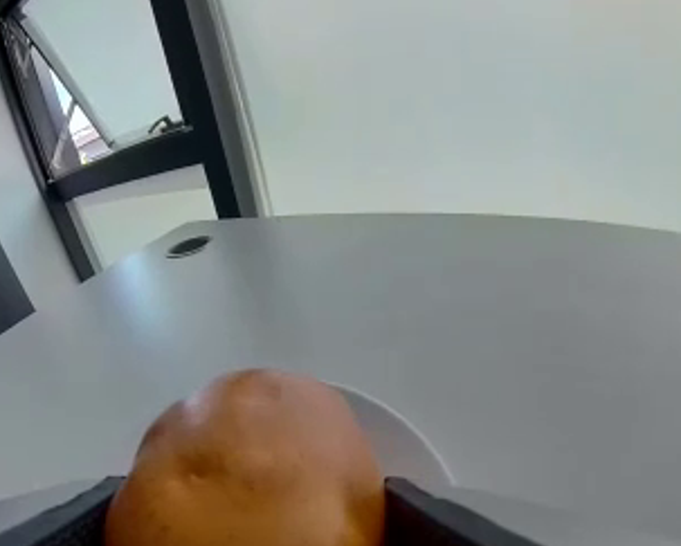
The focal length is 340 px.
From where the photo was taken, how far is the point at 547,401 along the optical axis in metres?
0.155

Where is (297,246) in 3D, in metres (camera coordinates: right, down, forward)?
(-0.045, -0.029, 0.366)

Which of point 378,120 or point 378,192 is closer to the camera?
point 378,120

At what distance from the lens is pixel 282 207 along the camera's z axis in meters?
0.895

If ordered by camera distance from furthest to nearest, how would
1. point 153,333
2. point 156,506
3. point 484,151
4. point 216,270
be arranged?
point 484,151 → point 216,270 → point 153,333 → point 156,506

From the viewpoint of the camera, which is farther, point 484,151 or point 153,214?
point 153,214

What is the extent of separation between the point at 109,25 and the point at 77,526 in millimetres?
1336

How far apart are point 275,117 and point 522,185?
0.563 metres

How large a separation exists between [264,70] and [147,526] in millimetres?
868

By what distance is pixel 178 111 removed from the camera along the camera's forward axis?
3.388 ft

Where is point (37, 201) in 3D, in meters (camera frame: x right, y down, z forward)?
(-1.157, -0.321, 0.987)

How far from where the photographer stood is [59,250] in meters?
1.090

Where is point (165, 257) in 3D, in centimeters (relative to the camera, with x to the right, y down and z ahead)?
(-22.0, -2.4, 39.2)

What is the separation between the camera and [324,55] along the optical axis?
26.98 inches

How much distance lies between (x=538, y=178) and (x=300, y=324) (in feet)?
2.180

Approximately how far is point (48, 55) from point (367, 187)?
4.364 feet

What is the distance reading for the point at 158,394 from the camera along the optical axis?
17.3 cm

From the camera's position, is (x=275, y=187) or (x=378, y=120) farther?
(x=275, y=187)

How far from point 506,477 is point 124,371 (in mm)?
227

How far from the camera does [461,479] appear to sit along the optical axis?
0.122m

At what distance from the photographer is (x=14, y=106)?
2.795 ft

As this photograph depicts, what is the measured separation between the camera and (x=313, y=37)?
0.671m

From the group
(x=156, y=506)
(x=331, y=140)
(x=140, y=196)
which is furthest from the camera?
(x=140, y=196)
